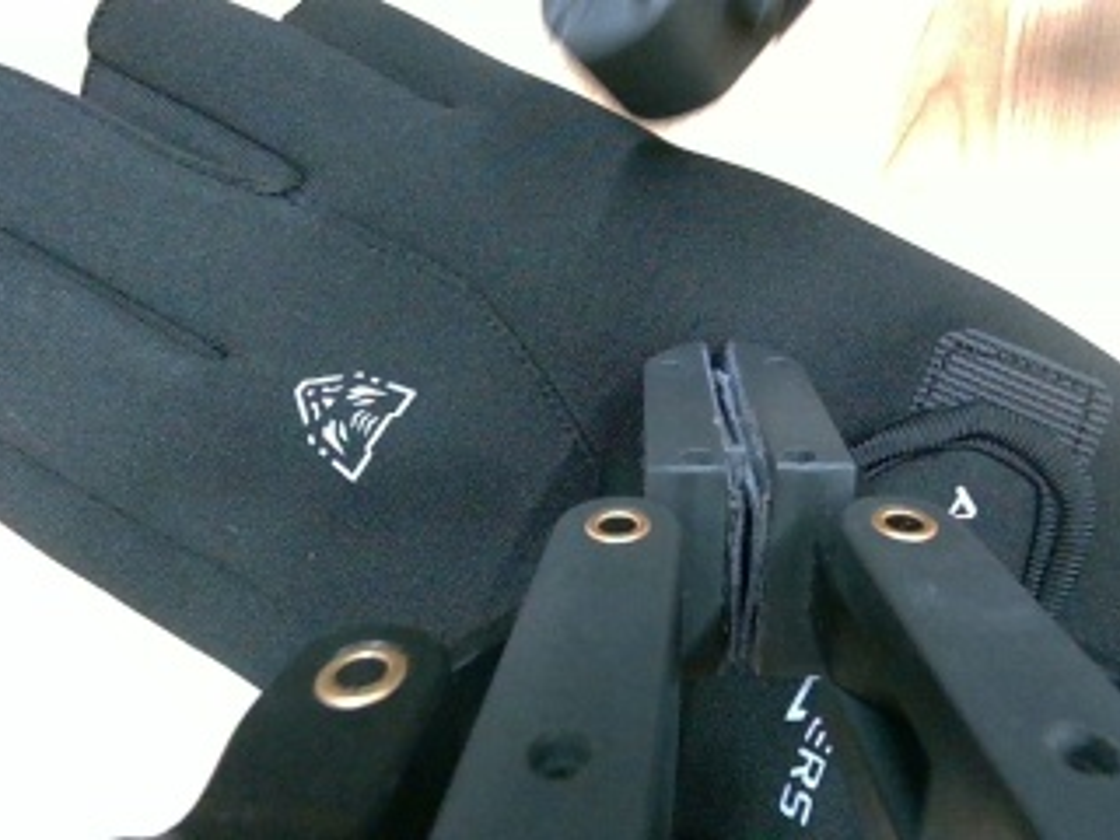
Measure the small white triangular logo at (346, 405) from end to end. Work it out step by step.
True size ≈ 1.7 cm
Edge pixels: (317, 449), (366, 377)
Size in pixels = √((366 - 317)² + (449 - 377)²) = 87 px
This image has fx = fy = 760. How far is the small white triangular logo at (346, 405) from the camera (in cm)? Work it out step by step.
Depth = focal length × true size / size in pixels = 760 × 1.7 / 87 = 14.9 cm
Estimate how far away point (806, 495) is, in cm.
8.6
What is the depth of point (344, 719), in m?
0.056
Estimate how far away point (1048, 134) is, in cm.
19.9
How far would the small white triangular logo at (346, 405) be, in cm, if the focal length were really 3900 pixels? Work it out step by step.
Depth = focal length × true size / size in pixels = 3900 × 1.7 / 87 = 76.2 cm
